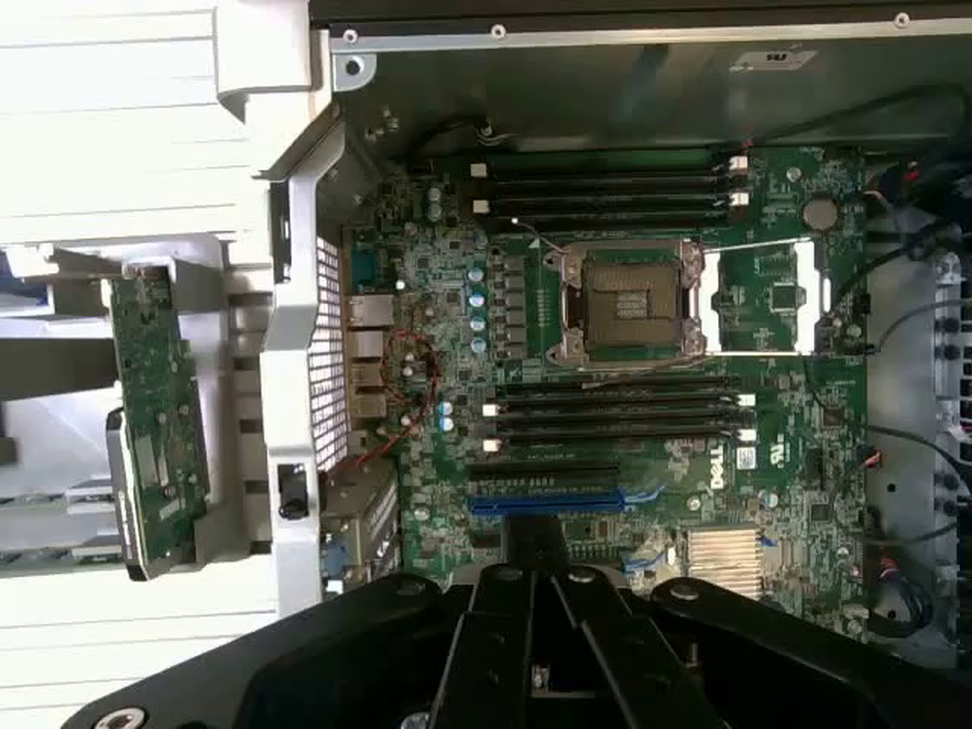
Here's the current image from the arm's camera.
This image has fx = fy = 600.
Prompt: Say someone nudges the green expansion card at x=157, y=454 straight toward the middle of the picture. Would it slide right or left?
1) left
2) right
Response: 2

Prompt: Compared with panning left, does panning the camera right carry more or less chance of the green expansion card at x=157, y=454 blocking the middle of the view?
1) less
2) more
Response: 1

